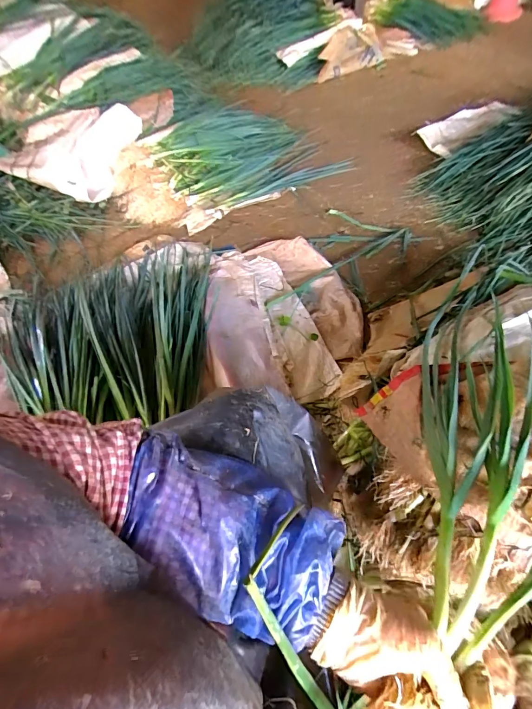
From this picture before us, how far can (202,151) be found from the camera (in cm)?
138.1

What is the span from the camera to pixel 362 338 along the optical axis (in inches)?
36.27

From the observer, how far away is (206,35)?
1.840 metres

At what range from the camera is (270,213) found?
1.340 meters

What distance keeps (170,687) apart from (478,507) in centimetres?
41.5

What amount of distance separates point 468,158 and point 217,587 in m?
1.491

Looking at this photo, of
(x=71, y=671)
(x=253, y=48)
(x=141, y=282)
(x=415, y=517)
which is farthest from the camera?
(x=253, y=48)

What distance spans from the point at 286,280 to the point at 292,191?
0.495 metres

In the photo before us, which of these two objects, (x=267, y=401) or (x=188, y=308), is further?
(x=188, y=308)

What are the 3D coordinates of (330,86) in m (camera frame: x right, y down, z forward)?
(0.336, -1.389, 1.875)

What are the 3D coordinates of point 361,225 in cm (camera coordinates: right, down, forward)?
(32.4, -43.9, 122.9)

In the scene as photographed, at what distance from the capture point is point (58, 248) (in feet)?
4.215

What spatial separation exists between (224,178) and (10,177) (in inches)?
31.79

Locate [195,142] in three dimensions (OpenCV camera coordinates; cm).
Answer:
(-27.7, -82.8, 141.3)

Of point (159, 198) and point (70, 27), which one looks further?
point (70, 27)

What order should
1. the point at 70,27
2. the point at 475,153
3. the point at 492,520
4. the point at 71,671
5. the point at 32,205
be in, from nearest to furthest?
the point at 71,671, the point at 492,520, the point at 475,153, the point at 32,205, the point at 70,27

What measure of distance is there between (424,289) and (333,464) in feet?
1.992

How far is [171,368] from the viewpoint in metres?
0.873

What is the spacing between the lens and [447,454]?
1.500 feet

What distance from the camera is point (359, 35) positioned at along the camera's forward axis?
200.9 centimetres

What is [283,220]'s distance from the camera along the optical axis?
1291 mm

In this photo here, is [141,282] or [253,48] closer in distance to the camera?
[141,282]

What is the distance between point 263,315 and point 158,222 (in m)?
0.664
